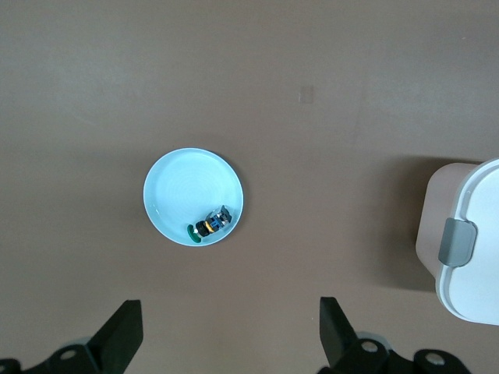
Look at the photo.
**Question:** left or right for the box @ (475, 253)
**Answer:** right

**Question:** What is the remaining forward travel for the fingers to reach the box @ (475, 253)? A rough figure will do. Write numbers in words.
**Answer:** twenty-three centimetres

